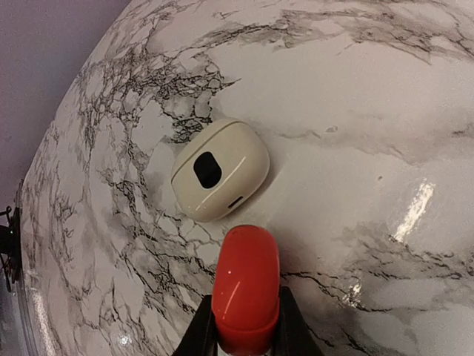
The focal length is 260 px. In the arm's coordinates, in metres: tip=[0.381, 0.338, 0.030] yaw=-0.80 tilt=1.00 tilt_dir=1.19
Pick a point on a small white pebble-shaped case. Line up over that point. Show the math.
Small white pebble-shaped case: pixel (223, 166)
Going straight down, the gripper lands at: (255, 302)
Error right in the picture: about -0.002 m
Error up in the picture: about 0.060 m
Picture right, in the arm's axes = (cos(yaw), sin(yaw)) = (cos(-0.80), sin(-0.80)) = (0.697, -0.717)
Picture up, in the arm's axes = (-sin(yaw), cos(yaw)) = (0.717, 0.697)
Move = error right * picture right + error up * picture up = -0.002 * (0.697, -0.717) + 0.060 * (0.717, 0.697) = (0.042, 0.043) m
Target = tip + move = (0.381, 0.338) + (0.042, 0.043) = (0.423, 0.381) m
Length of the move = sqrt(0.042^2 + 0.043^2) = 0.060 m
Lined up before moving (within 0.02 m)? 0.060 >= 0.02, so no
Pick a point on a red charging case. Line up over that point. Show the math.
Red charging case: pixel (246, 300)
Going straight down, the gripper lands at: (255, 302)
Error right in the picture: about 0.020 m, ignoring height (the point only appears left of the landing spot because of the viewpoint)
Error up in the picture: about 0.004 m
Picture right, in the arm's axes = (cos(yaw), sin(yaw)) = (cos(-0.80), sin(-0.80)) = (0.697, -0.717)
Picture up, in the arm's axes = (-sin(yaw), cos(yaw)) = (0.717, 0.697)
Move = error right * picture right + error up * picture up = 0.020 * (0.697, -0.717) + 0.004 * (0.717, 0.697) = (0.017, -0.012) m
Target = tip + move = (0.381, 0.338) + (0.017, -0.012) = (0.398, 0.326) m
Length of the move = sqrt(0.017^2 + (-0.012)^2) = 0.021 m
Lined up before moving (within 0.02 m)? 0.021 >= 0.02, so no
